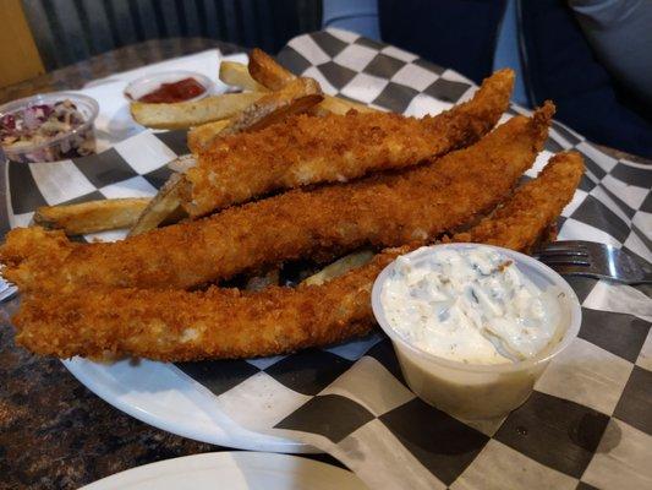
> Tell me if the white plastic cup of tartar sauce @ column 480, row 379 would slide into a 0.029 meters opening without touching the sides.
No.
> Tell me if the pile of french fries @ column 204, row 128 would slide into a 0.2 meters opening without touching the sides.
Yes.
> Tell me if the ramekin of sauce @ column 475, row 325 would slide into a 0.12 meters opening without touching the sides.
Yes.
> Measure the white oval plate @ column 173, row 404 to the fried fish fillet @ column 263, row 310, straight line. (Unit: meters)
Close to 0.046 meters.
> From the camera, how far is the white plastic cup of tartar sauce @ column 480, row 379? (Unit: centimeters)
The camera is 27.1 centimeters from the white plastic cup of tartar sauce @ column 480, row 379.
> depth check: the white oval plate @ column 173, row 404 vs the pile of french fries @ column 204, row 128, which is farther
That would be the pile of french fries.
